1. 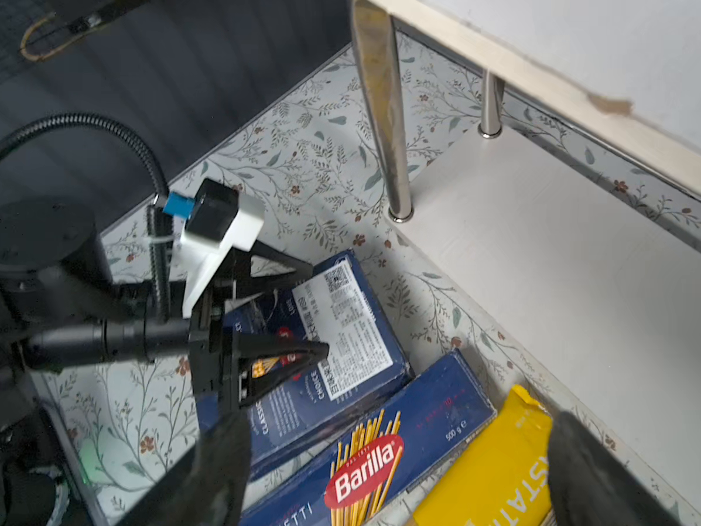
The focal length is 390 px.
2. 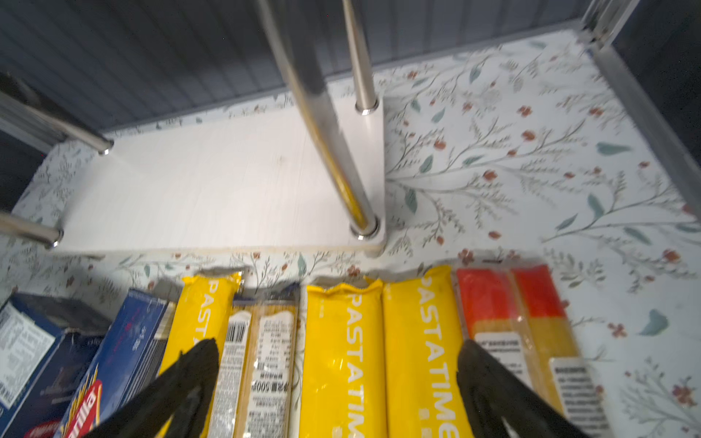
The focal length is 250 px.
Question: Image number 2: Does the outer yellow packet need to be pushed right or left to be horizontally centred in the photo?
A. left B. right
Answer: B

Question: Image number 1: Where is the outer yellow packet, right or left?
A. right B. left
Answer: A

